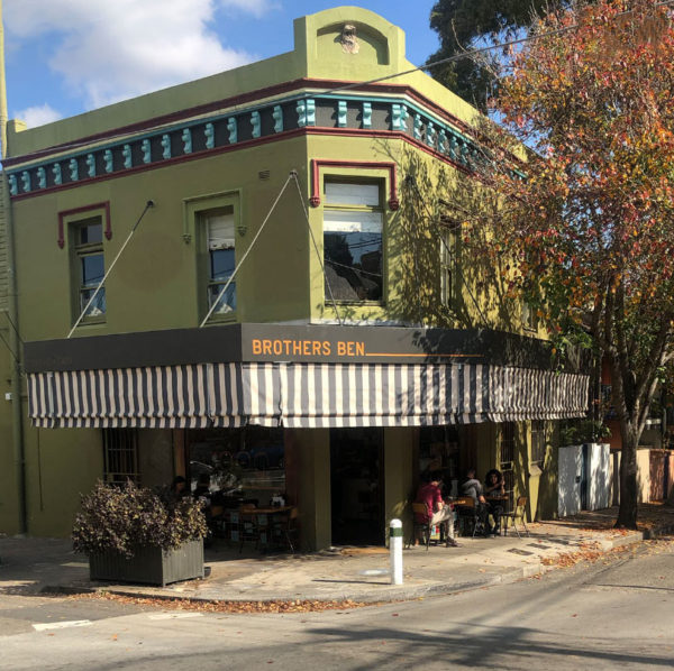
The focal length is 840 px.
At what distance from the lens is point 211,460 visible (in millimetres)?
16109

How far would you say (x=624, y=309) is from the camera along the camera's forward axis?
16.5 metres

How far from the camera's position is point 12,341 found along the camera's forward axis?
1819cm

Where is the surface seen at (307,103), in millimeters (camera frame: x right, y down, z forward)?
(-509, -3965, 14297)

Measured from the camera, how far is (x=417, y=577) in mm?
12367

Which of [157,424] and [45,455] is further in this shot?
[45,455]

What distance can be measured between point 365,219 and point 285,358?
355cm

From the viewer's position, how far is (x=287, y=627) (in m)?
9.66

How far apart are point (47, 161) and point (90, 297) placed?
300 cm

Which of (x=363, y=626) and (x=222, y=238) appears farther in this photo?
(x=222, y=238)

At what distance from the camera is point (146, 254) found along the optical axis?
1605cm

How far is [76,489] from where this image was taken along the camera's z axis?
17.5 meters

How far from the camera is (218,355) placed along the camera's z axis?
40.5 ft

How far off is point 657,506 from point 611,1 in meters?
13.5

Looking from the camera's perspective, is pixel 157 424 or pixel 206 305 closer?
pixel 157 424

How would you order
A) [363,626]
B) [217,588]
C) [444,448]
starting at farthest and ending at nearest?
[444,448] → [217,588] → [363,626]

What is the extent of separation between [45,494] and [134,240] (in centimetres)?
599

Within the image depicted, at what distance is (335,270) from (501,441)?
611 cm

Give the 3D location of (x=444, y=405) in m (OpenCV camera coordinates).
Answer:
(1.76, 1.15, 13.76)

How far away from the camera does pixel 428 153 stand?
15.6 m

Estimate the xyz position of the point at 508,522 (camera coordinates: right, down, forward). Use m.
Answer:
(3.75, 4.09, 18.30)

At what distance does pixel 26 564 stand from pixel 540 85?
12736 mm

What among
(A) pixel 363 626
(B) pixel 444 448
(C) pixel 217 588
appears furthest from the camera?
(B) pixel 444 448
